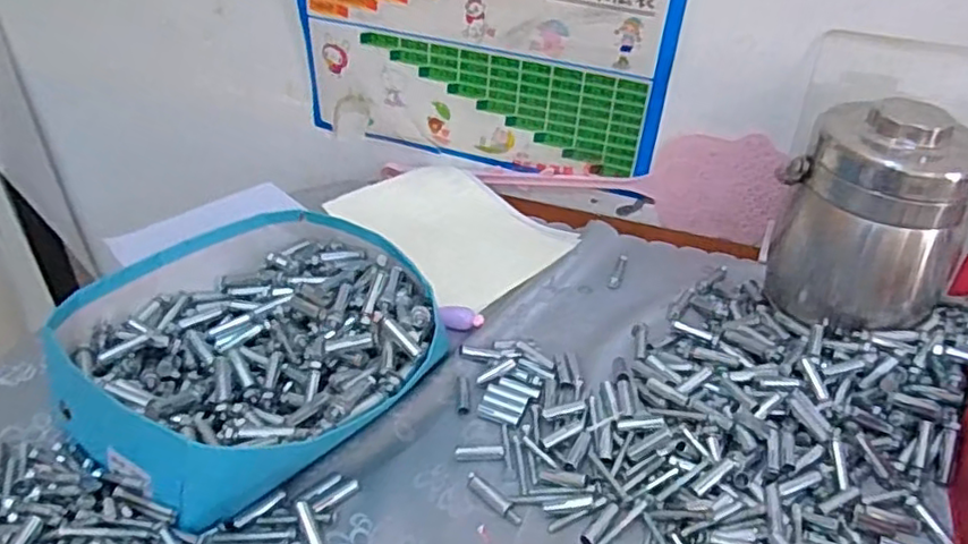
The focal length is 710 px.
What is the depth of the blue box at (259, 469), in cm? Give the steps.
Endpoints: (87, 455), (398, 249)
Real size ≈ 32.3 cm
Size in the image = √((398 - 87)² + (455 - 249)²) = 373 px
Depth = focal length × real size / size in the image = 710 × 32.3 / 373 = 61.5 cm
